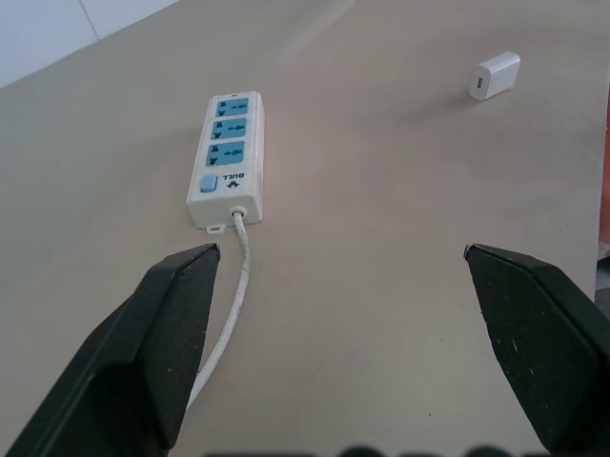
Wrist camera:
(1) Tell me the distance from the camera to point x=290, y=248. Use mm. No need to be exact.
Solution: Roughly 291 millimetres.
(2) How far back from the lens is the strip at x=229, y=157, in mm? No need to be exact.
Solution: The depth is 321 millimetres.
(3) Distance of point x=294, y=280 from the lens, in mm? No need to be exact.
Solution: Approximately 270 millimetres.
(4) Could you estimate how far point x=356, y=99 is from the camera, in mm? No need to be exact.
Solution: About 432 millimetres from the camera.
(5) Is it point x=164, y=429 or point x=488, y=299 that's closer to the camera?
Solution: Point x=164, y=429 is nearer the lens.
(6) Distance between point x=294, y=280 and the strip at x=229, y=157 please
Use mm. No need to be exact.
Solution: ~125 millimetres
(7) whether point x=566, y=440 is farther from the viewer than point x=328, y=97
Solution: No.
